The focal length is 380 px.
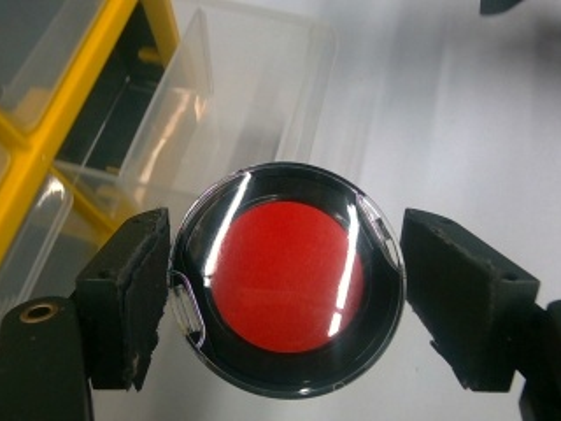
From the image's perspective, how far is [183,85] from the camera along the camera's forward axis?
0.721ft

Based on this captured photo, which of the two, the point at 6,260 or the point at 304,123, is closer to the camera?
the point at 6,260

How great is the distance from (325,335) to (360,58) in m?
0.300

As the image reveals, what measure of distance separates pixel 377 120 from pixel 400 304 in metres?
0.244

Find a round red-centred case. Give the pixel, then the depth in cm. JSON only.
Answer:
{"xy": [286, 278], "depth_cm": 8.9}

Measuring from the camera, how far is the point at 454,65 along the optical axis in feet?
1.087

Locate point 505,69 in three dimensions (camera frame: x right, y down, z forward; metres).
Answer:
(0.188, -0.118, 0.331)

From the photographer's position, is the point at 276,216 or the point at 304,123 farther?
the point at 304,123

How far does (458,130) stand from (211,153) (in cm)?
19.3

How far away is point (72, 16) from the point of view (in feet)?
0.528

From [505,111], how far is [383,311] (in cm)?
29.2

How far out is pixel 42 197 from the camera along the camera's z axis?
154 mm

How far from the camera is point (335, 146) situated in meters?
0.298

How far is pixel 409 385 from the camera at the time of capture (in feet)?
0.763

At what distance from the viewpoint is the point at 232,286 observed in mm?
88

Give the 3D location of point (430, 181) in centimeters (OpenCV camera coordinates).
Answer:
(10.9, -2.1, 28.8)

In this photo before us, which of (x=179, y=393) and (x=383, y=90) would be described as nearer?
(x=179, y=393)

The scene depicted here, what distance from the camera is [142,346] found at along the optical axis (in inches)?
2.92
